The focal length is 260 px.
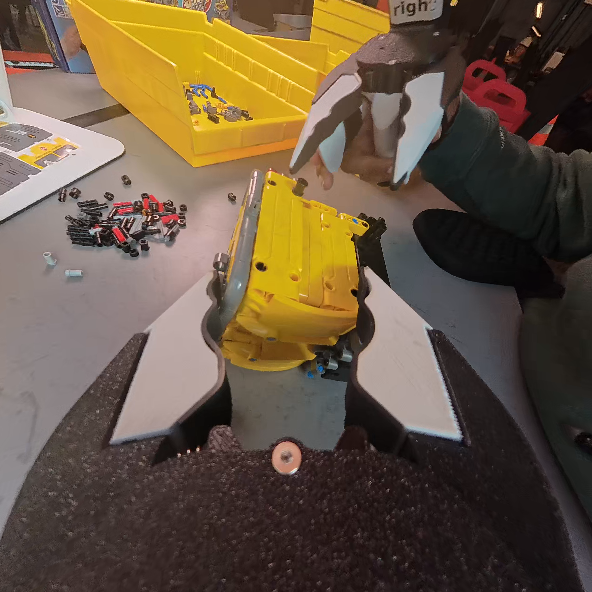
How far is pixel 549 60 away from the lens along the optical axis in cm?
344.5

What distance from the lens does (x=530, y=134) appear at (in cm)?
93.8

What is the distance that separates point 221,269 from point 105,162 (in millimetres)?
279

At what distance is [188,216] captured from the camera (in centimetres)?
26.9

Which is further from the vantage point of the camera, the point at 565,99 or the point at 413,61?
the point at 565,99

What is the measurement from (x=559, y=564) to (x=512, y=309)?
31.9cm

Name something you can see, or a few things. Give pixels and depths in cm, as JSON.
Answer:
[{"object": "yellow bin", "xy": [174, 101], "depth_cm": 27.1}, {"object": "grey table", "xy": [137, 321], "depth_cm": 18.6}, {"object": "yellow brick-built model", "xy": [295, 278], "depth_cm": 12.4}]

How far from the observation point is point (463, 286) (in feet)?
0.978

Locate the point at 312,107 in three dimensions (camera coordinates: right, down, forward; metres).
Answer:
(0.014, -0.153, 0.207)

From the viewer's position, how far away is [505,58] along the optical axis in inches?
154.39

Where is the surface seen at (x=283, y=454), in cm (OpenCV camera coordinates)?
(-0.3, 3.4, 5.5)

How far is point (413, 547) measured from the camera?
1.62 inches

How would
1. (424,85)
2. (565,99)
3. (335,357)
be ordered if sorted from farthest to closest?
(565,99)
(424,85)
(335,357)

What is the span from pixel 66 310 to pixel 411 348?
0.728ft

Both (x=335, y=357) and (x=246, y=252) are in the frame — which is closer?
(x=246, y=252)

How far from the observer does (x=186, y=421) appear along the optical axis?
0.204ft

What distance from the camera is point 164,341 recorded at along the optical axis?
85 millimetres

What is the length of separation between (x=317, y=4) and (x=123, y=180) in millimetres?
609
